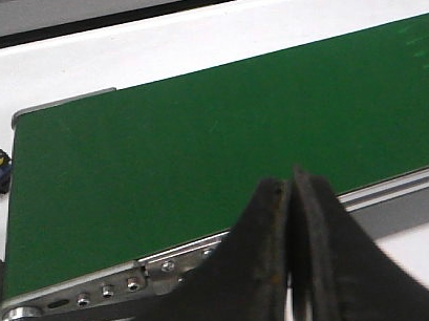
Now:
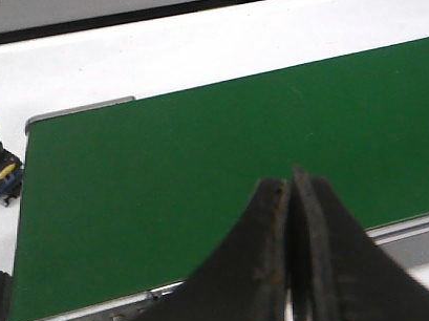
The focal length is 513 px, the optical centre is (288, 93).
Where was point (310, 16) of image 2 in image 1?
[286, 11]
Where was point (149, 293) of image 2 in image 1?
[136, 262]
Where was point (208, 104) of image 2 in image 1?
[188, 91]
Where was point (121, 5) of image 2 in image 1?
[101, 8]
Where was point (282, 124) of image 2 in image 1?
[260, 105]
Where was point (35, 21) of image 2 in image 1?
[17, 26]
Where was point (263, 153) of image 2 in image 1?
[243, 133]
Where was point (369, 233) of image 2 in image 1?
[344, 198]
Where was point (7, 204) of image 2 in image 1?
out of view
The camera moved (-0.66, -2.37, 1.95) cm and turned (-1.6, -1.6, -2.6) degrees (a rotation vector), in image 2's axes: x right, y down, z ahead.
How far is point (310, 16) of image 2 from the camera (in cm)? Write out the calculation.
In image 1: (286, 11)
Lens distortion: small
Without the rotation = (286, 11) rotated by (1.6, 1.6, 2.6) degrees = (304, -3)
Disparity in y = -3 - 16 = -19 px
Pixels from centre = -3 - 93 = -96 px
Depth = (focal length * move down - pixels from centre * move ahead) / disparity = (513 * (-2.37) - (-96) * 1.95) / (-19) = (-1215.81 - (-187.2)) / (-19) = -1028.61 / (-19) = 54.1 cm
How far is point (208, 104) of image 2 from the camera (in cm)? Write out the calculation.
In image 1: (188, 91)
Lens distortion: small
Without the rotation = (188, 91) rotated by (1.6, 1.6, 2.6) degrees = (203, 73)
Disparity in y = 73 - 104 = -31 px
Pixels from centre = 73 - 93 = -20 px
Depth = (focal length * move down - pixels from centre * move ahead) / disparity = (513 * (-2.37) - (-20) * 1.95) / (-31) = (-1215.81 - (-39)) / (-31) = -1176.81 / (-31) = 38.0 cm
